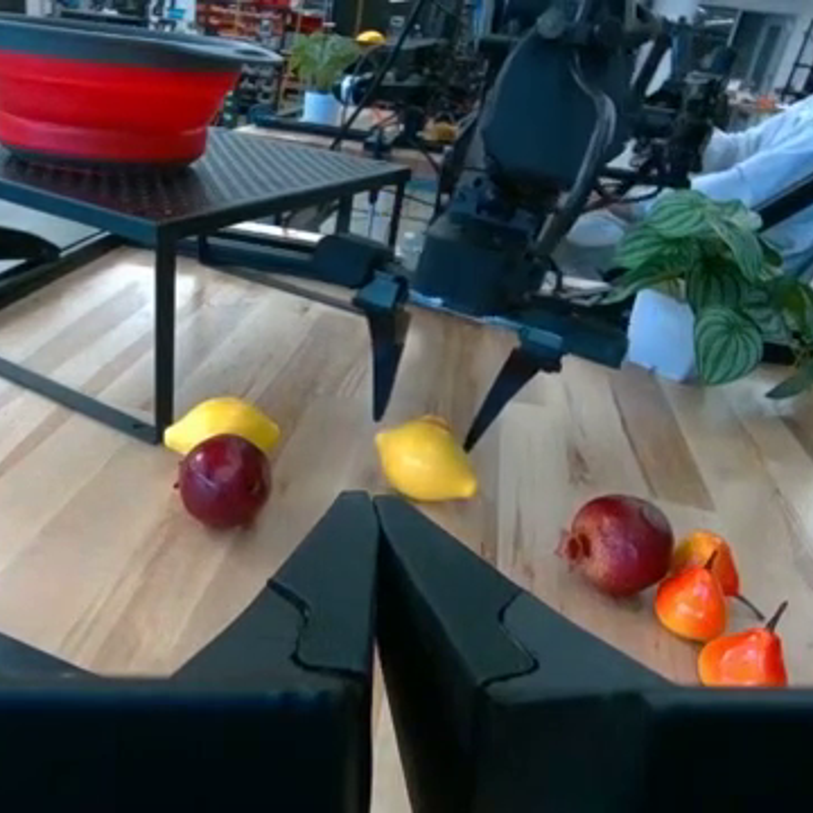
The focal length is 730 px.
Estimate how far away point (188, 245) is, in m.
0.828
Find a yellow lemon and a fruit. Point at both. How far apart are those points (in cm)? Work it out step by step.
Yellow lemon: at (423, 459), depth ≈ 41.3 cm
Fruit: at (615, 545), depth ≈ 35.5 cm
Offset across the image ≈ 9.3 cm
Depth offset = 41.3 - 35.5 = 5.8 cm
Straight-line distance = sqrt(offset across the image^2 + depth offset^2) = sqrt(9.3^2 + 5.8^2) = 11.0 cm
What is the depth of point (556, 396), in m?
0.582
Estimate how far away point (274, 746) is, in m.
0.035
